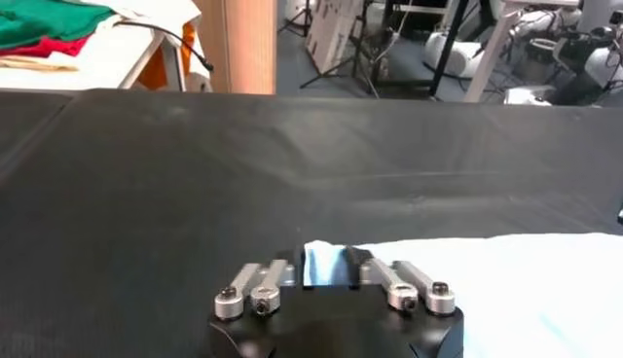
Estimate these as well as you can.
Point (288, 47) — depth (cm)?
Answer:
288.5 cm
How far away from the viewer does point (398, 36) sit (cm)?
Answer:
343.3 cm
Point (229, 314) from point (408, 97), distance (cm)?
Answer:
231.2 cm
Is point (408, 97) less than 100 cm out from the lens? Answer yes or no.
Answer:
no
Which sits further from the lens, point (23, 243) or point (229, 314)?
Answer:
point (23, 243)
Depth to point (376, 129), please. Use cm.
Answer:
36.7 cm
